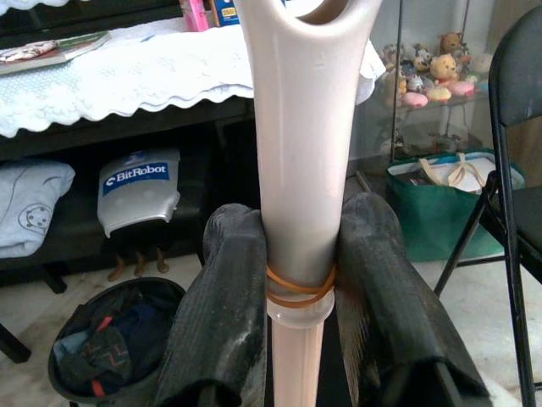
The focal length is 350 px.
I'm trying to tell which is farther from the camera, the spot at x=316, y=320 or the spot at x=318, y=46.
=> the spot at x=316, y=320
Looking at this photo, what's the depth of the spot at x=63, y=186? Use cm.
=> Roughly 79.8 cm.
Quick one: the spot at x=97, y=186 nearer the lens than the spot at x=229, y=49? (Y/N)
=> N.
Which is nearer to the camera, would you say: the spot at x=113, y=320 or the spot at x=481, y=337?
=> The spot at x=113, y=320 is closer to the camera.
Straight-line distance, the spot at x=229, y=49 to the spot at x=63, y=186? Use cm.
=> Roughly 51.0 cm in a straight line.
